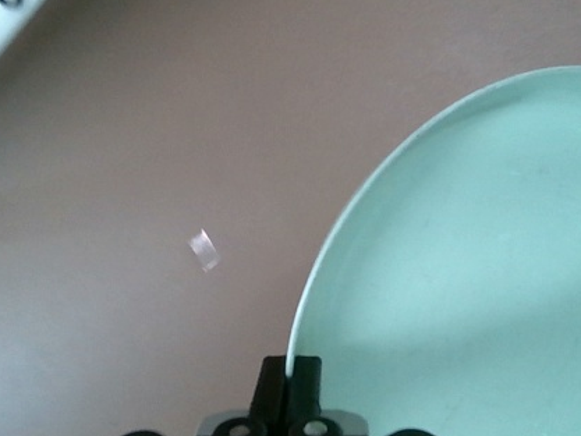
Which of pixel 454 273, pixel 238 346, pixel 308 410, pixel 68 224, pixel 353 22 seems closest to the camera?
pixel 308 410

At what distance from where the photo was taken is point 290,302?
1.451 ft

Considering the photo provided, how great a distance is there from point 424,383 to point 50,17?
503mm

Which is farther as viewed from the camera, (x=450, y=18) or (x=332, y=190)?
(x=332, y=190)

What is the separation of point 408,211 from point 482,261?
2.7 cm

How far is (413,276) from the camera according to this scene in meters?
0.151

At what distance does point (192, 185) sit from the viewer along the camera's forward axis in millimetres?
467

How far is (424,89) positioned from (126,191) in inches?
11.71

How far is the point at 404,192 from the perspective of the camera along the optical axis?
0.145 m

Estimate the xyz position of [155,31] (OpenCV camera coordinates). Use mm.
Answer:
(-113, -157, 451)

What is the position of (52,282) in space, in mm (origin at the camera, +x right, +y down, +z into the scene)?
(-255, 68, 600)

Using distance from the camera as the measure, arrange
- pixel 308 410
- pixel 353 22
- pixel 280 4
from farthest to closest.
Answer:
pixel 280 4
pixel 353 22
pixel 308 410

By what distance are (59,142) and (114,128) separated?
81mm

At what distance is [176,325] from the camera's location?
0.517 meters

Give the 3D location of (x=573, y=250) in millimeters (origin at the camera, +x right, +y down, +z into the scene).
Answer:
(84, 10, 156)

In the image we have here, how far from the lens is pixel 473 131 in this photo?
14.1 cm

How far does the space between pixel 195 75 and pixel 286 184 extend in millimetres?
118

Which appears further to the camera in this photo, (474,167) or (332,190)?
(332,190)

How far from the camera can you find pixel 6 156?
23.37 inches

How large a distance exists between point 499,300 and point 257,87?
0.297 meters

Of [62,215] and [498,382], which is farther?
[62,215]

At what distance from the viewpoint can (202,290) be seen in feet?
1.605

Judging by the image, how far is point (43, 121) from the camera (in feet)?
1.801
